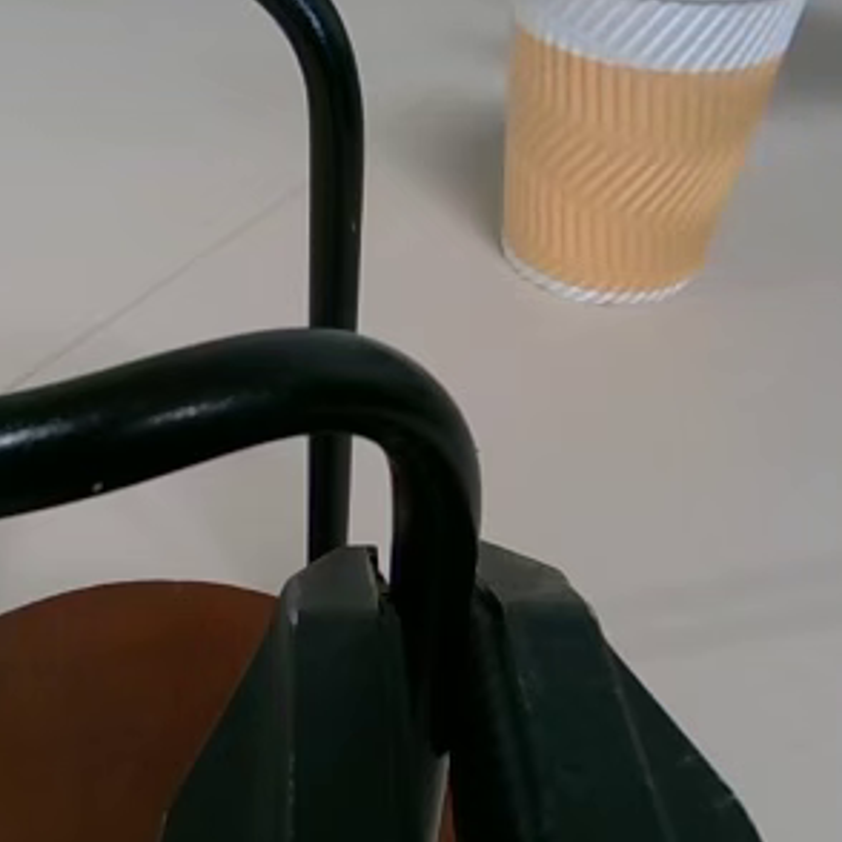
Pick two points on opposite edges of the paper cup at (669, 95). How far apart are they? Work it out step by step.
Actual span ≈ 6.1 cm
Opposite edges: (509, 92), (767, 98)
Apparent span = √((767 − 509)² + (98 − 92)²) = 258 px
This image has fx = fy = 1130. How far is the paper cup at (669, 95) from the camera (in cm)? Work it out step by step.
Depth = focal length × actual span ÷ apparent span = 1130 × 6.1 ÷ 258 = 26.7 cm
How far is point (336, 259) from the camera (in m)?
0.117
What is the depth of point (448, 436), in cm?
7.0
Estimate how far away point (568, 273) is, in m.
0.300
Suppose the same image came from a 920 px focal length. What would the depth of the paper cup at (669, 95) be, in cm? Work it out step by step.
Depth = focal length × actual span ÷ apparent span = 920 × 6.1 ÷ 258 = 21.8 cm
